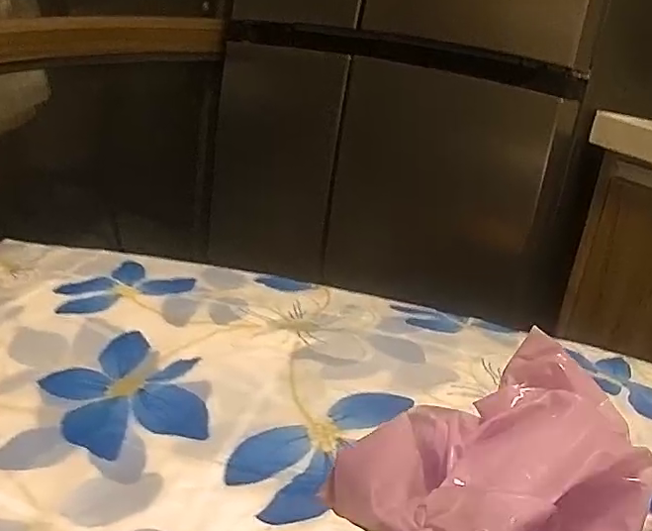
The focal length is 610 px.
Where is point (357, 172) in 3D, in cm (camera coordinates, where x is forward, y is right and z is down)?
(97.6, 4.7, -14.8)

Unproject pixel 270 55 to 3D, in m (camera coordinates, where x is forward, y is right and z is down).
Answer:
(1.076, -0.115, -0.382)

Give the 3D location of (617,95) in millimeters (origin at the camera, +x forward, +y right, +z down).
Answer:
(869, 441, -287)

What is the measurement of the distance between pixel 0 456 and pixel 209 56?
1098mm

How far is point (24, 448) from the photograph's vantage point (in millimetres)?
252

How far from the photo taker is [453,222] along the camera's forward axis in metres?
0.88

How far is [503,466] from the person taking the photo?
113 millimetres

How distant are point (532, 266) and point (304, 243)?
1.370 feet

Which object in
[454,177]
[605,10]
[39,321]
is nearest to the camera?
[39,321]

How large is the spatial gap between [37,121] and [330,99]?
0.54 meters

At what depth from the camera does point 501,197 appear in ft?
2.69

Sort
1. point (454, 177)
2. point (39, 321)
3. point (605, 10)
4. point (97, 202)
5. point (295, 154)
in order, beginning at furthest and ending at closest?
1. point (97, 202)
2. point (295, 154)
3. point (454, 177)
4. point (605, 10)
5. point (39, 321)

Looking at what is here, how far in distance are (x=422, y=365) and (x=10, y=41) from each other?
92.3cm

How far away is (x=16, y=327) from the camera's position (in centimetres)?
35.5

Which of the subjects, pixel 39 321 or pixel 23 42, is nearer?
pixel 39 321

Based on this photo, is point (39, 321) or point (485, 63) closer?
point (39, 321)

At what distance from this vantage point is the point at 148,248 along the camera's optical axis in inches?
52.41

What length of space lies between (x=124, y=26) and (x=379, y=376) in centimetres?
97.2

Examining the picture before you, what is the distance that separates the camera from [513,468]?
112mm

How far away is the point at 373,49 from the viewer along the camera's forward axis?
3.012 feet

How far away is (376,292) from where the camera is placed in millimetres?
997

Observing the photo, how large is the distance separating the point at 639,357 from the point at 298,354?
69.6 centimetres

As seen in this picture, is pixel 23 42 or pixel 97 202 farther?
pixel 97 202
